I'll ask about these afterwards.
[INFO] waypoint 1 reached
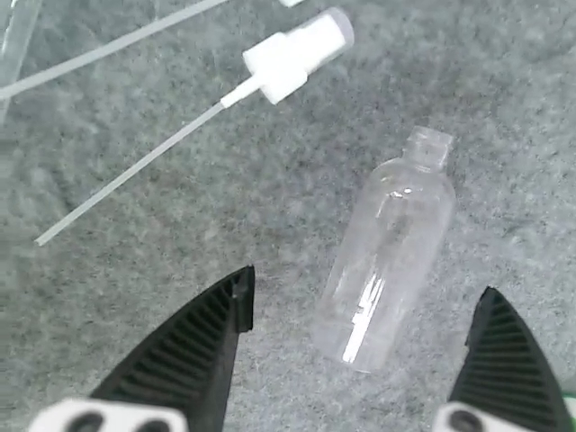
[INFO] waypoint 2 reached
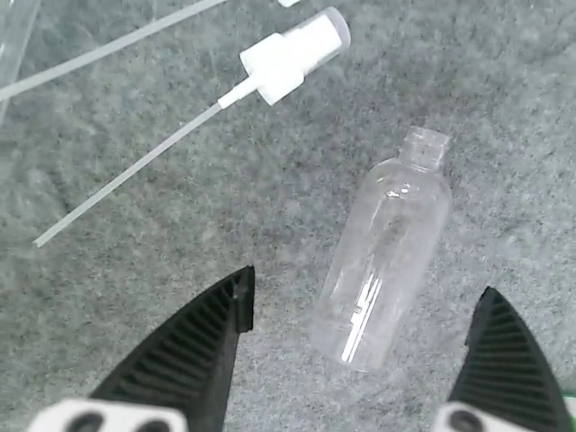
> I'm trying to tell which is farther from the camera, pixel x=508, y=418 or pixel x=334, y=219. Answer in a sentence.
My answer is pixel x=334, y=219.
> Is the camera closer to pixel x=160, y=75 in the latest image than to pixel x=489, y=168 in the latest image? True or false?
True.
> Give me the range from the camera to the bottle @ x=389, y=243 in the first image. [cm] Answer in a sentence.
I'd estimate 21.8 cm.
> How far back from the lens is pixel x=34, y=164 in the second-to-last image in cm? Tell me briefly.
Estimated at 16.8 cm.
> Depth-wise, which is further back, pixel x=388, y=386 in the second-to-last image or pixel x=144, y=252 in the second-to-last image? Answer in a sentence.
Pixel x=388, y=386 in the second-to-last image is the farther one.
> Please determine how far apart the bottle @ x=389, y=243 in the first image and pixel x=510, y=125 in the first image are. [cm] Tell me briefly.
8.8 cm
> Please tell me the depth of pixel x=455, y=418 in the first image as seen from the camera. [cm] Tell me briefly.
About 7.3 cm from the camera.
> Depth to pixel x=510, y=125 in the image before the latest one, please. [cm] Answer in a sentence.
The camera is 21.2 cm from pixel x=510, y=125 in the image before the latest one.
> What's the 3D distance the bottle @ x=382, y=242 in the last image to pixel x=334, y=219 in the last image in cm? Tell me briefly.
Estimated: 3.1 cm.
